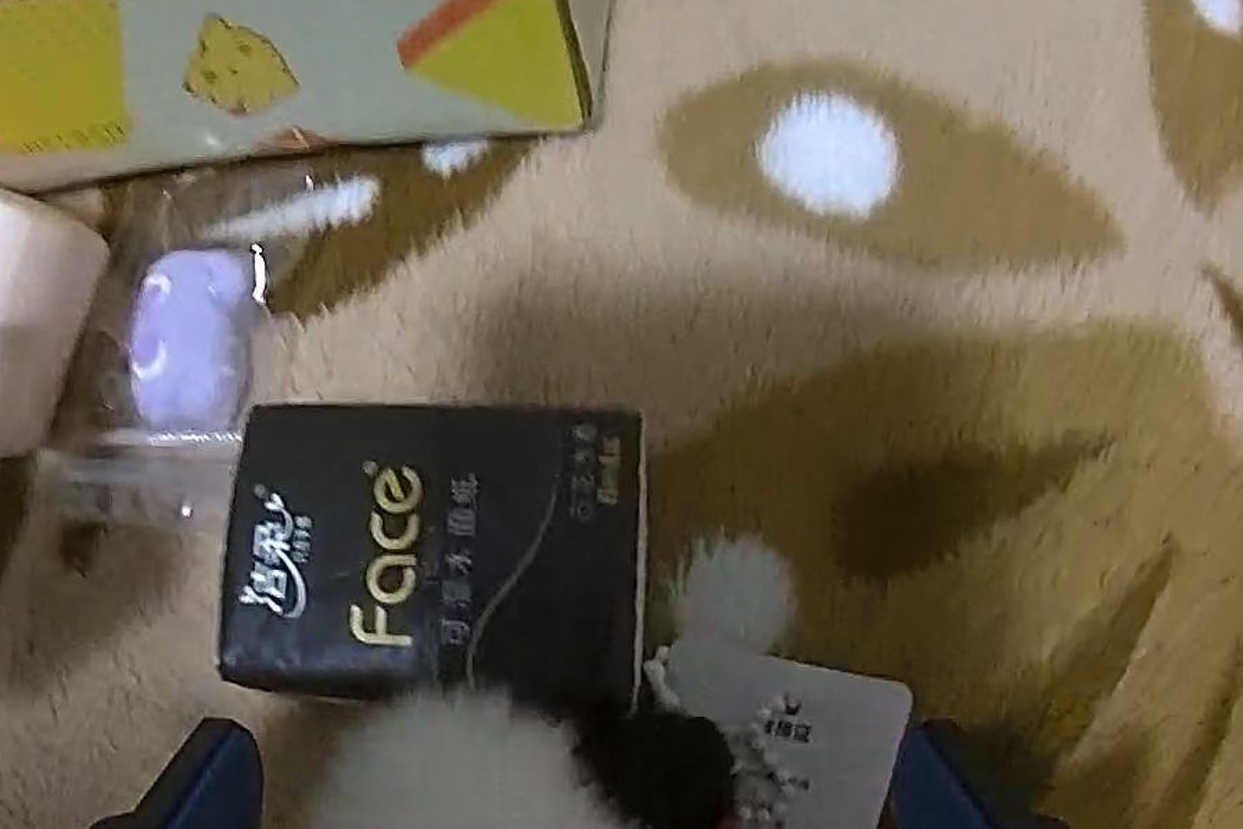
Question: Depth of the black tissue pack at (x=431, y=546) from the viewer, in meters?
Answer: about 0.122 meters

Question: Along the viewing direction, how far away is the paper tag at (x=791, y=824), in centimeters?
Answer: about 12.6 centimeters

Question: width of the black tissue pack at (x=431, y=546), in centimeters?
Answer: about 4.1 centimeters

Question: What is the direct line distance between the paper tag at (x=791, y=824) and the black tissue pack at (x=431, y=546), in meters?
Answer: about 0.071 meters

